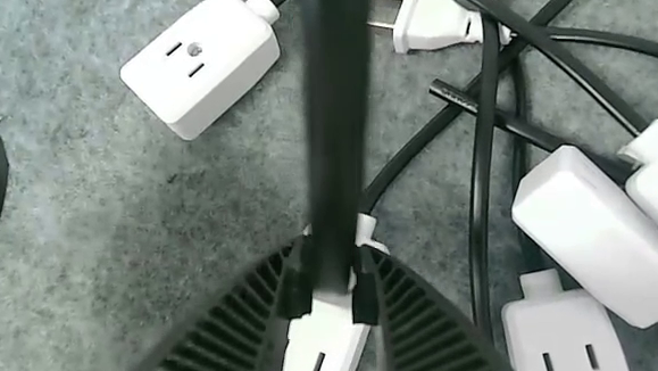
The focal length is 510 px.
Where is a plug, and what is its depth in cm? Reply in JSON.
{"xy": [211, 56], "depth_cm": 17.3}
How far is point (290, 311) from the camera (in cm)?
10.9
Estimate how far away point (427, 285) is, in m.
0.112
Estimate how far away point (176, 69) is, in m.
0.173
